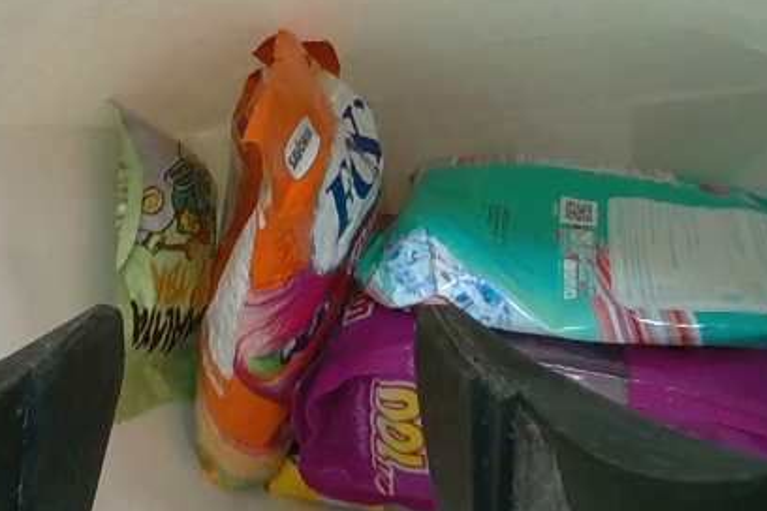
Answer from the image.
**If I crop a thin strip at a time from the right side, which of the purple packet @ (741, 399) or the green packet @ (164, 183) stays in the picture longer?
(A) the green packet
(B) the purple packet**
A

**If the two vertical halves of the frame changed places, would the green packet @ (164, 183) be found to the right of the centre line?
(A) no
(B) yes**
B

**If the image is covered over from the top downward, is the purple packet @ (741, 399) hidden before the green packet @ (164, 183)?
(A) no
(B) yes**
A

**In a vertically flipped version of this photo, is the purple packet @ (741, 399) on the right or left?
(A) left
(B) right**
B

